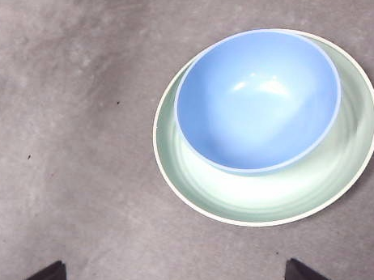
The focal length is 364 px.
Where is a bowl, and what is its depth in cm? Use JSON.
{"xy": [258, 100], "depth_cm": 37.0}
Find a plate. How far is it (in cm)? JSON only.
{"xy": [351, 164], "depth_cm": 30.9}
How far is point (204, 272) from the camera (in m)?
0.327
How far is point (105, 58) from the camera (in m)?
0.446
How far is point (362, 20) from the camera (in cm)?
36.8
